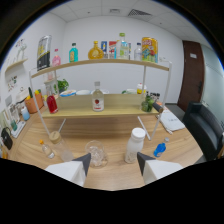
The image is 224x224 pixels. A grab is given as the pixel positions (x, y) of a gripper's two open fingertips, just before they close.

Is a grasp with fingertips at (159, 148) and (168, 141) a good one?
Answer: Yes

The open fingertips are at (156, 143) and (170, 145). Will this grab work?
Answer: No

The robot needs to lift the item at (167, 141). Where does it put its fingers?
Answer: [[159, 147], [168, 142]]

